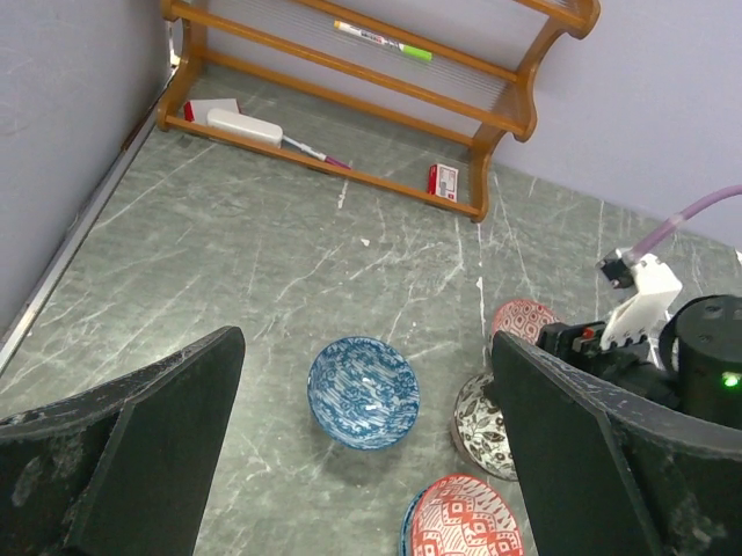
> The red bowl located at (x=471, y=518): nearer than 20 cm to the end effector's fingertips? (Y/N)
N
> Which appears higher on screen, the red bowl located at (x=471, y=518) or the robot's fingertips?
the robot's fingertips
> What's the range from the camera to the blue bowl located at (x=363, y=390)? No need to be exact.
51 cm
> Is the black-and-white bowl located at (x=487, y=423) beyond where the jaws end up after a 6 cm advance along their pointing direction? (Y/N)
Y
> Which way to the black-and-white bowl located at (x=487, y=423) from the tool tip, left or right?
right
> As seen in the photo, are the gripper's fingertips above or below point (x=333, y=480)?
above
